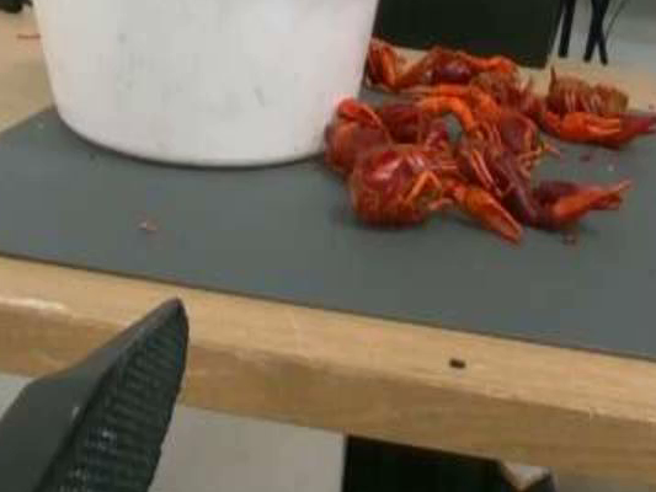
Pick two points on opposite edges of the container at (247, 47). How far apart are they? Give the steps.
Real span ≈ 17.4 cm
Opposite edges: (36, 14), (362, 65)
Span in pixels = √((362 − 36)² + (65 − 14)²) = 330 px
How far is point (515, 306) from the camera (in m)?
0.246
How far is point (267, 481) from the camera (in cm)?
107.2
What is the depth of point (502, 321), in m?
0.236
